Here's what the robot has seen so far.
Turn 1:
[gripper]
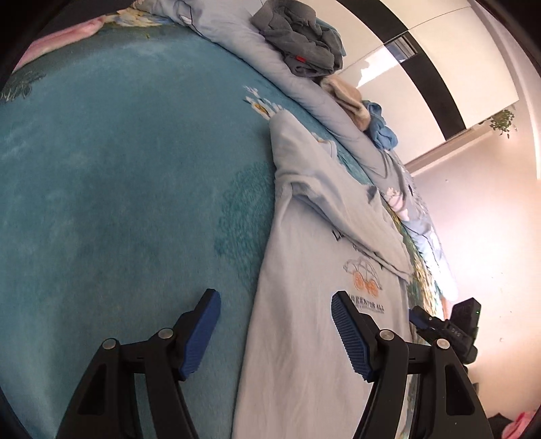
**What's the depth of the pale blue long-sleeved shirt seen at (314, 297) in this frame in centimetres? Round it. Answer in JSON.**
{"result_cm": 17}

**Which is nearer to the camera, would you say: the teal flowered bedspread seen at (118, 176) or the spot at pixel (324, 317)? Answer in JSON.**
{"result": "teal flowered bedspread seen at (118, 176)"}

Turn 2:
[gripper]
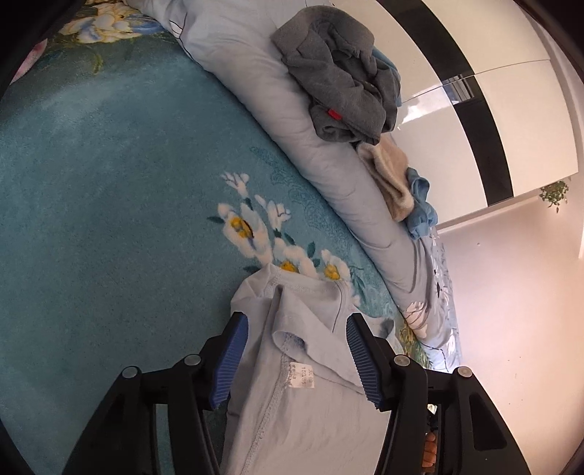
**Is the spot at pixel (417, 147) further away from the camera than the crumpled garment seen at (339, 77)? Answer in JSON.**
{"result": true}

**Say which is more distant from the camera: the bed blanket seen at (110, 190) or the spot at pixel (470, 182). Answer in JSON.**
{"result": "spot at pixel (470, 182)"}

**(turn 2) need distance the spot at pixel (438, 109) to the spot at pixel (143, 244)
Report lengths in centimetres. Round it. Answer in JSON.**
{"result_cm": 170}

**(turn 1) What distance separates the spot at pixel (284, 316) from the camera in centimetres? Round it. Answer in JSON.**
{"result_cm": 14}

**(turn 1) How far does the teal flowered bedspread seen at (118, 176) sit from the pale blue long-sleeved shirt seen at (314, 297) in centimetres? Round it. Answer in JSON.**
{"result_cm": 18}

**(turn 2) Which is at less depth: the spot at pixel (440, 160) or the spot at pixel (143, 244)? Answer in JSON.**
{"result": "spot at pixel (143, 244)"}

